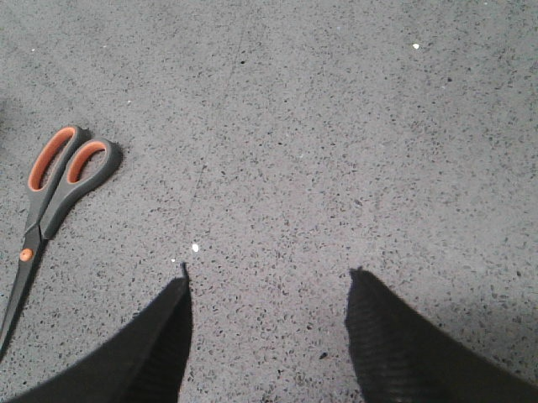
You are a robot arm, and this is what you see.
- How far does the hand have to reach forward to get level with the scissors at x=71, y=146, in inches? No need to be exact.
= 10
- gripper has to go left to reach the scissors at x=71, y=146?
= Yes.
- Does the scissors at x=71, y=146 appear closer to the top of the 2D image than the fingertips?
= Yes.
